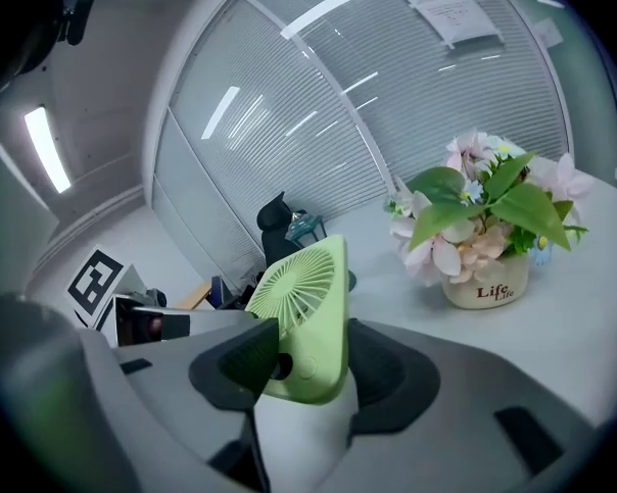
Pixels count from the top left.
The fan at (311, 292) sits 116 mm from the camera.
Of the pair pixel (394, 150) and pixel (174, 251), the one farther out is pixel (174, 251).
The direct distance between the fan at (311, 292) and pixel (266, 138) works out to 936 mm.
